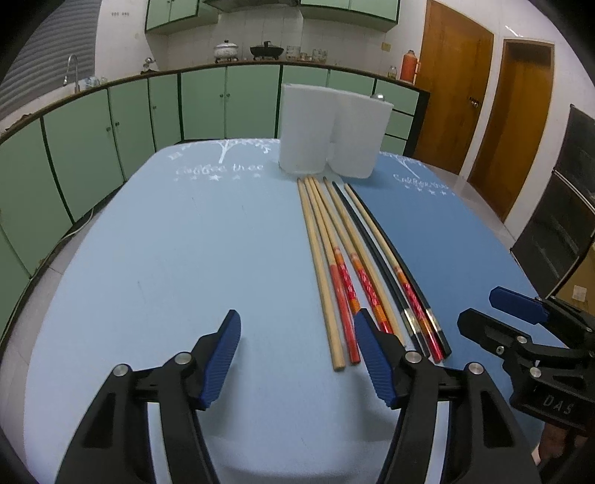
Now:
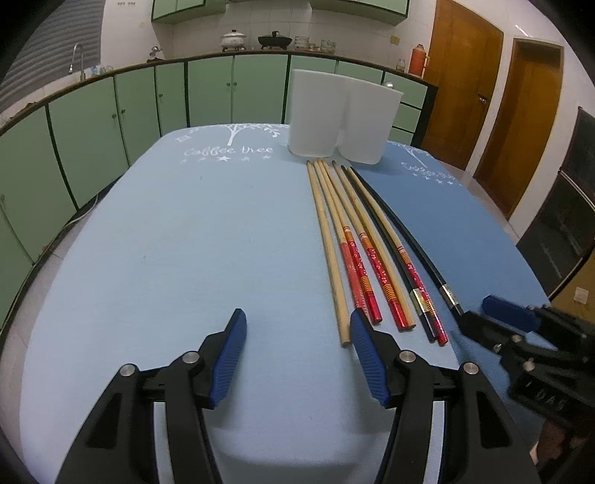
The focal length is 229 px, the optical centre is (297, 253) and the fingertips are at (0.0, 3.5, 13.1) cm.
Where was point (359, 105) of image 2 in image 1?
[348, 119]
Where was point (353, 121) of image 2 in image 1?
[344, 135]
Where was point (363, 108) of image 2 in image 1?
[353, 123]
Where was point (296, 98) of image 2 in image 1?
[286, 115]
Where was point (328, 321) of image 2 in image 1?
[320, 342]
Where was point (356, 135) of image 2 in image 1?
[347, 150]
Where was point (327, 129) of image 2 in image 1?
[318, 144]
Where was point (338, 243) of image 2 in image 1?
[328, 266]
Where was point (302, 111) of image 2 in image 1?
[293, 128]
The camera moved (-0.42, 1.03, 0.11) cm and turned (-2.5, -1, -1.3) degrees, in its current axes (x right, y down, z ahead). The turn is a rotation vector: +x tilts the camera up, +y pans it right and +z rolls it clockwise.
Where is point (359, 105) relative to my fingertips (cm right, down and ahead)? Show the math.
In image 1: (348, 119)
Lens distortion: too large to triangulate
Estimated depth ~ 24.6 cm
Right of the camera ~ 8.0 cm
Down from the camera ~ -19.4 cm
Offset = (right, down, depth) - fingertips = (8.0, -19.4, 24.6) - (0.0, 3.5, 13.1) = (8.0, -22.9, 11.5) cm
Would closing now pinch that exact spot? no
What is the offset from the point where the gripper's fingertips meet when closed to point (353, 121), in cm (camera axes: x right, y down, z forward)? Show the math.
In image 1: (344, 135)
Lens distortion: too large to triangulate
Estimated depth ~ 26.6 cm
Right of the camera ~ 7.6 cm
Down from the camera ~ -17.9 cm
Offset = (right, down, depth) - fingertips = (7.6, -17.9, 26.6) - (0.0, 3.5, 13.1) = (7.6, -21.4, 13.5) cm
Would closing now pinch that exact spot? no
